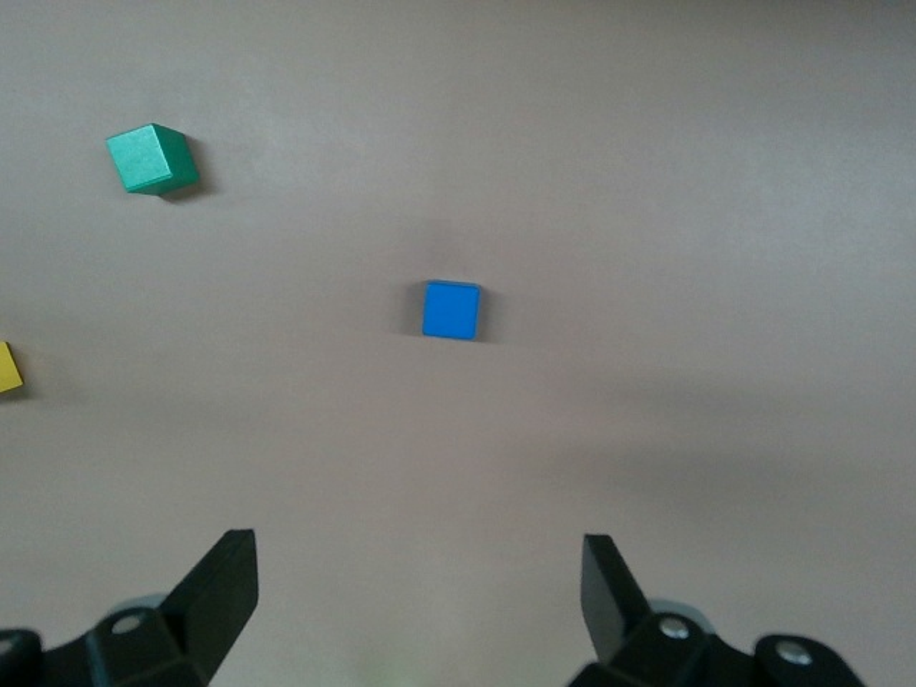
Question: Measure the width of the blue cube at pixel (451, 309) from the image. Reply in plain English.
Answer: Just about 0.053 m.

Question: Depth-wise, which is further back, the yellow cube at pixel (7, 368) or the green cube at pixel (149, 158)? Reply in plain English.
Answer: That would be the yellow cube.

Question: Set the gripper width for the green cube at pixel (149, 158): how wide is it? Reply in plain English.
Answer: My estimate is 0.069 m.

